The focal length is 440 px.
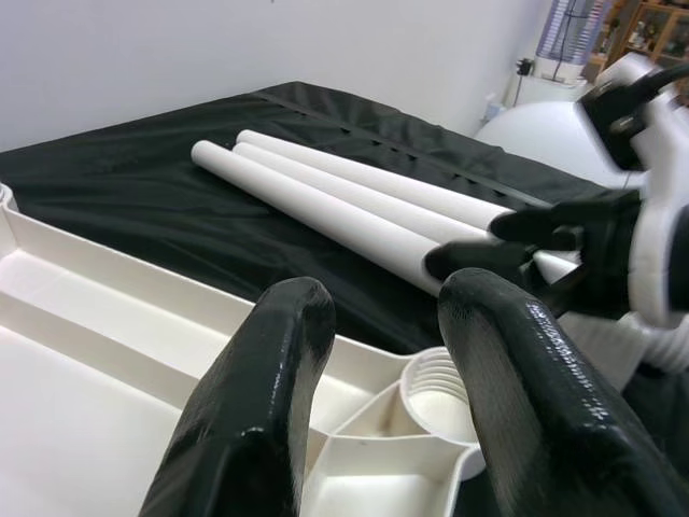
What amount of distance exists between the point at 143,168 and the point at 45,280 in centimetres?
16.0

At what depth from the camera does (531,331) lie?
6.7 cm

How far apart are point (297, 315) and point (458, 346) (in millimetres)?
35

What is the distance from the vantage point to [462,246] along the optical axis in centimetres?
25.3

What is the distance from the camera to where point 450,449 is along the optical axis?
17.5cm

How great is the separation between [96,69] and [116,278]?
0.278 meters

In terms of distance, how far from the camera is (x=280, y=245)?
313mm

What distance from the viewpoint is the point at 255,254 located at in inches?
11.78

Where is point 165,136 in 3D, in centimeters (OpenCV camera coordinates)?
(-18.5, -12.0, 43.4)

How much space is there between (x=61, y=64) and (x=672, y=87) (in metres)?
0.455

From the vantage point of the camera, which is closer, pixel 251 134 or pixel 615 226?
pixel 615 226

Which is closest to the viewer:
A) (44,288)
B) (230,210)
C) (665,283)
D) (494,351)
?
(494,351)

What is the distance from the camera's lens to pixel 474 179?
1.489 feet

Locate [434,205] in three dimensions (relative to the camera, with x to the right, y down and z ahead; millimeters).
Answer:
(66, -40, 344)

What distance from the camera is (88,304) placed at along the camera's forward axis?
0.771 feet

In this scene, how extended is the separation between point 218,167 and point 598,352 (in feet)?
1.017

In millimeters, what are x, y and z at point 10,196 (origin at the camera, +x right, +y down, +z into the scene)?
(-206, -36, 261)

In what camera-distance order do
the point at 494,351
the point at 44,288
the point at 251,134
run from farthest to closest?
1. the point at 251,134
2. the point at 44,288
3. the point at 494,351

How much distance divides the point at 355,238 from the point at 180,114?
11.60 inches

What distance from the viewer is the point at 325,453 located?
0.574 ft

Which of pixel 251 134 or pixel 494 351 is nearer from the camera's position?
pixel 494 351

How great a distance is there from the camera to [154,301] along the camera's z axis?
0.793ft

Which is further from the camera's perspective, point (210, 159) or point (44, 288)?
point (210, 159)
